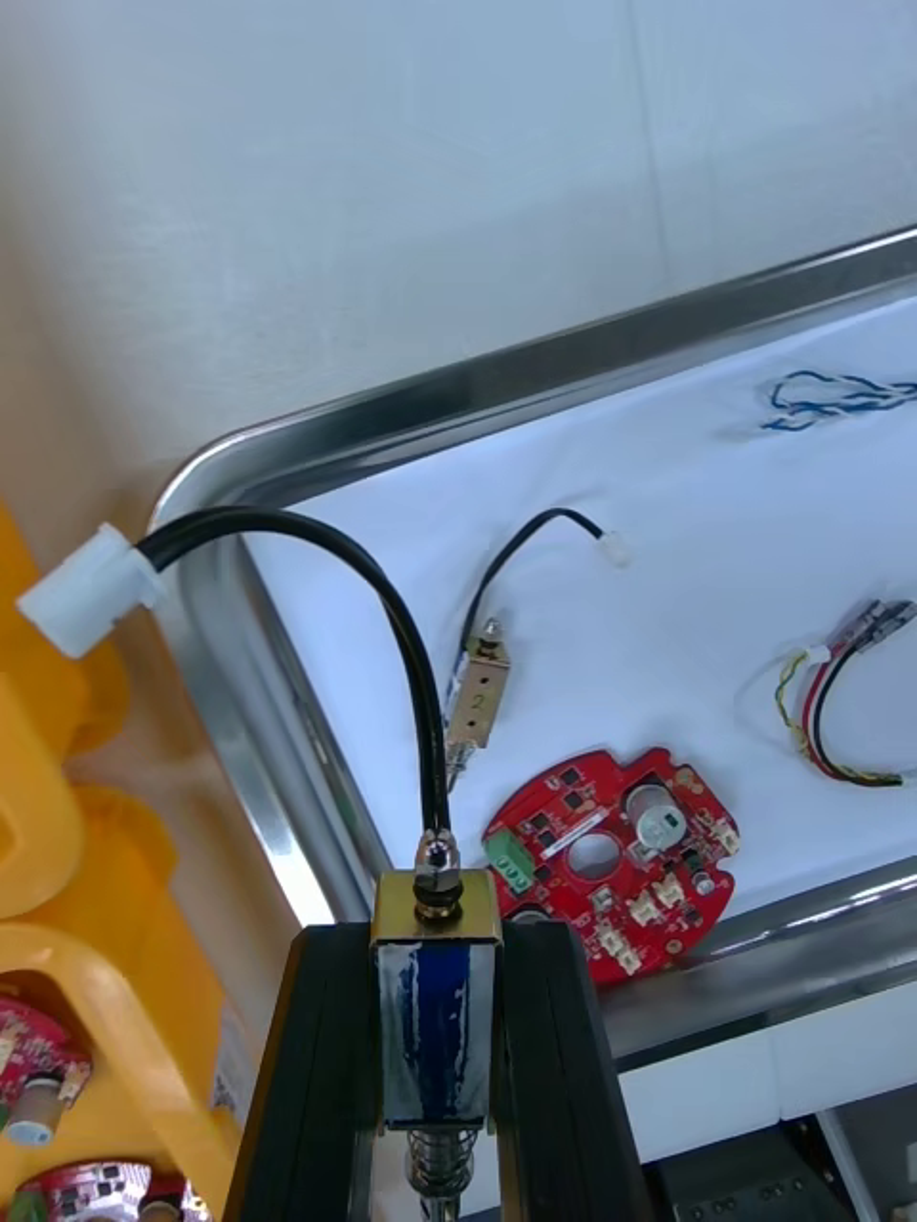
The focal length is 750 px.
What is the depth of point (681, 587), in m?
0.23
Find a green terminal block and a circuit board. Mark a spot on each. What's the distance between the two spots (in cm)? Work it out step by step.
Green terminal block: at (501, 850), depth ≈ 25.1 cm
Circuit board: at (639, 867), depth ≈ 26.1 cm
Offset in the image plane ≈ 5.0 cm
Depth offset = 26.1 − 25.1 = 1.0 cm
Straight-line distance = √(offset in the image plane² + depth offset²) = √(5.0² + 1.0²) = 5.1 cm
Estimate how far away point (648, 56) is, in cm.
18.3
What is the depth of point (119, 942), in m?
0.19
